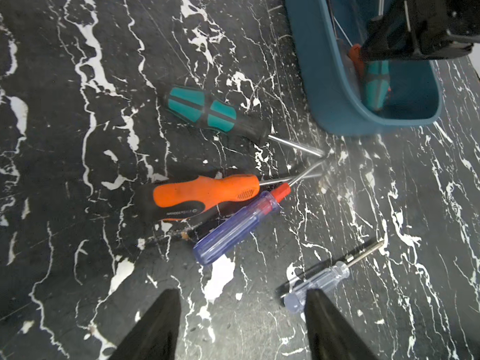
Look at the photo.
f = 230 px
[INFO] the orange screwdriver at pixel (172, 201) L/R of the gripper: left
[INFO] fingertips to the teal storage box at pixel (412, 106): 32.4 cm
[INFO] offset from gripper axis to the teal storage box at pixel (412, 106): right by 21.7 cm, then up by 2.2 cm
